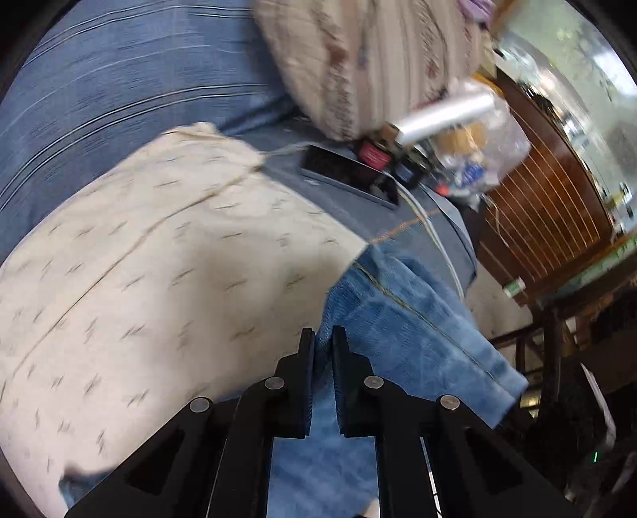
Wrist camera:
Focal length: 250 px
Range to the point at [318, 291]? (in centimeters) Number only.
21.3

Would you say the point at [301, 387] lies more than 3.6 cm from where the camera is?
yes

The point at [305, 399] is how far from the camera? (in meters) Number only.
0.069

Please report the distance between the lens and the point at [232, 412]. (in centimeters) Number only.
6.3

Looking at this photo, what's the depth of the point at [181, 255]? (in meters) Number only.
0.181

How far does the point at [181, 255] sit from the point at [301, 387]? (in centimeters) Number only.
15.9

